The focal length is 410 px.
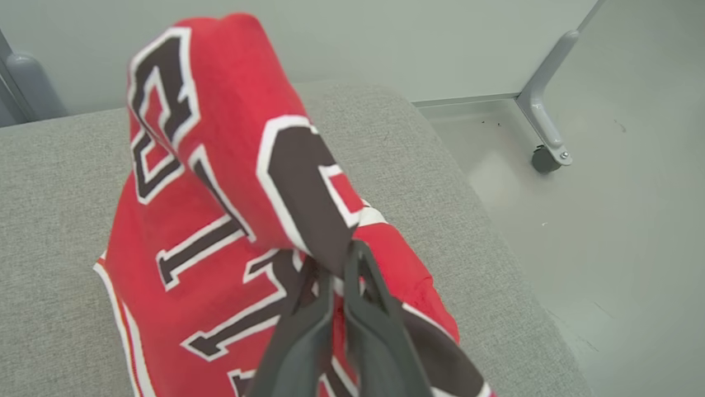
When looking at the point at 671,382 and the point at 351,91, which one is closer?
the point at 351,91

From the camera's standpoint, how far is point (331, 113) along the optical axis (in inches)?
16.27

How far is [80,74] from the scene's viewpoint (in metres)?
0.573

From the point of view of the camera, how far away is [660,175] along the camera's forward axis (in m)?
1.280

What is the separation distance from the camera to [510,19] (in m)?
0.856

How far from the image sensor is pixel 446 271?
0.332 m

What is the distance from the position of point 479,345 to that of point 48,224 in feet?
1.069

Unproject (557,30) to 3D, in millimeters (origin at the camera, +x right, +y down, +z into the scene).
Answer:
(453, -373, 948)

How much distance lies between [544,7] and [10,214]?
95.5cm

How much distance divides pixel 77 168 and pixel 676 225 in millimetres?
1415

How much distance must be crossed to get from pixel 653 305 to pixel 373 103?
96.6cm

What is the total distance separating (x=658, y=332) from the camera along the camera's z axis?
958mm

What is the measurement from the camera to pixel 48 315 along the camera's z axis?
242 millimetres

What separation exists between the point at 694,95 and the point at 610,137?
1.729 ft

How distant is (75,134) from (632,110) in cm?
159.5

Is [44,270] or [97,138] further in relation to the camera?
[97,138]

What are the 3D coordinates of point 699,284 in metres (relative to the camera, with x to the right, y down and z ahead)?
(0.882, 0.219, 1.067)

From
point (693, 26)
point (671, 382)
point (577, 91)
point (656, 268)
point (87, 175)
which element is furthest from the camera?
point (693, 26)

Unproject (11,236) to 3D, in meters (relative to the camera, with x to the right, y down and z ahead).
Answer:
(-0.240, 0.026, 0.265)

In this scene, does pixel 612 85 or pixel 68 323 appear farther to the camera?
pixel 612 85

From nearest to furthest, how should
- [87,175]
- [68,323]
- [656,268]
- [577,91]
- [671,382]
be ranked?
[68,323] < [87,175] < [671,382] < [656,268] < [577,91]

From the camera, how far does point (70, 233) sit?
0.276 meters

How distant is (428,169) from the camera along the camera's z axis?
0.397 metres
